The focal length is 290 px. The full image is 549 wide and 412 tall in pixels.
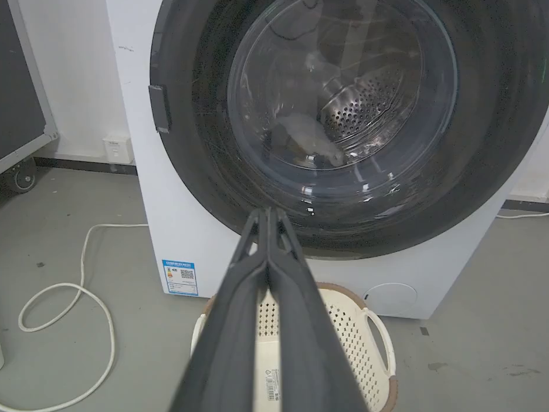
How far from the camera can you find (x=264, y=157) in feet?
1.558

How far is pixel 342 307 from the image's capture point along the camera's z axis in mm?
563

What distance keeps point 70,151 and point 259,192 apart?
3.406 feet

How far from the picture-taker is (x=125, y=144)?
41.20 inches

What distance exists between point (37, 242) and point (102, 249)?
0.203m

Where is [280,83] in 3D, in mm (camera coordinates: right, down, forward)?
(9, -179, 413)

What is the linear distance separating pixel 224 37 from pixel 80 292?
673 millimetres

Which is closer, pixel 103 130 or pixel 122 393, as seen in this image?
pixel 122 393

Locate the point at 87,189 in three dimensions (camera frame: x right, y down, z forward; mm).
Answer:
(-697, -60, 1051)

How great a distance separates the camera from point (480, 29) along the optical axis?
307mm

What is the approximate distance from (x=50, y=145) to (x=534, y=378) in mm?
1639

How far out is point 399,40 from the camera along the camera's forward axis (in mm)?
358

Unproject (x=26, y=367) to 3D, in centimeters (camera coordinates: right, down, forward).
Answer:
(-48.4, 31.6, 53.7)

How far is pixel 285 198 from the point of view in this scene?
1.553 feet

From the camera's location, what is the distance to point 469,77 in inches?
13.30

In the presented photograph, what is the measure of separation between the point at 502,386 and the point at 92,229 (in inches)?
43.65

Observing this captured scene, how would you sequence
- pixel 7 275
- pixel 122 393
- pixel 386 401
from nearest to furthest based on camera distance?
pixel 386 401
pixel 122 393
pixel 7 275

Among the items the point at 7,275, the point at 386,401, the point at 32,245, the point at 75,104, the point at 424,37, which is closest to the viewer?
the point at 424,37

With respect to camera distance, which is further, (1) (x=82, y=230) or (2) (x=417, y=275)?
(1) (x=82, y=230)

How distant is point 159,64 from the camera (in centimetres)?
35.2

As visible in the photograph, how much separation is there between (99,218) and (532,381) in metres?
1.204

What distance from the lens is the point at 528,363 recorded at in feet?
1.999

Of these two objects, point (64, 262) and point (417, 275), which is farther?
point (64, 262)
